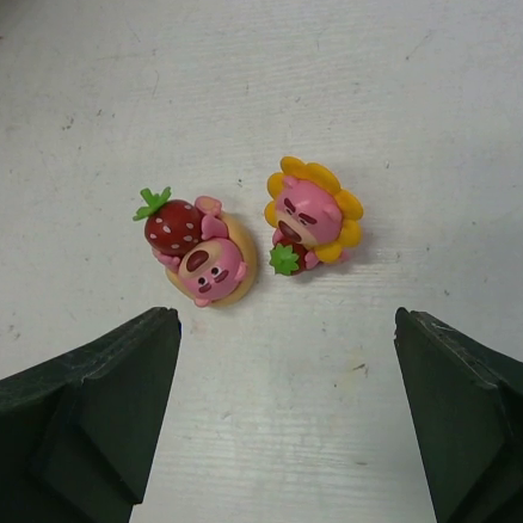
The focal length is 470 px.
To avoid crossing, the arm entering from the image's right edge should take which object, the flower toy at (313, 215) or the strawberry at (173, 221)? Format: JSON
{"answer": "the flower toy"}
Tap the strawberry at (173, 221) on its side nearest the flower toy. Does it scoot right or left as the camera sees it? Format: JSON
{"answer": "left"}
